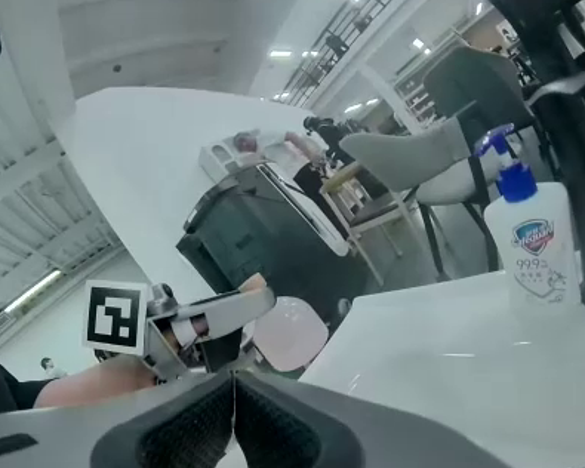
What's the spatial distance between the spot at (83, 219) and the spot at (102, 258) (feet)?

Roughly 3.7ft in a straight line.

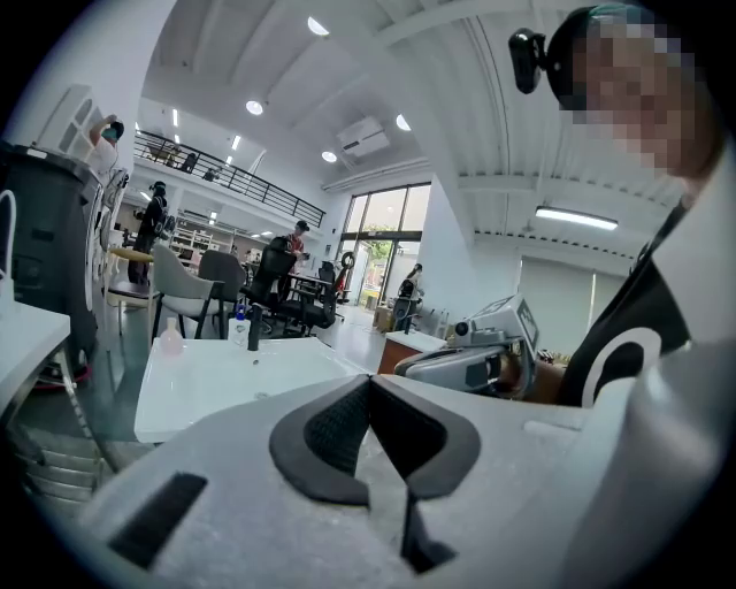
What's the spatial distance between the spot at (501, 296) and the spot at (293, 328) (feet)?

Roughly 13.1ft in a straight line.

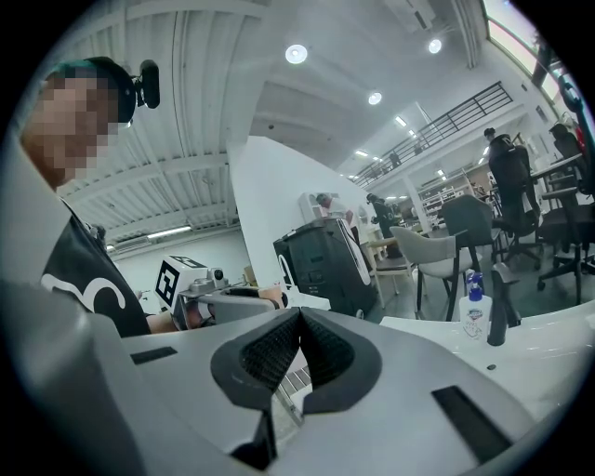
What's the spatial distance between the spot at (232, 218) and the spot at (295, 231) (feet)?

Roughly 10.3ft in a straight line.

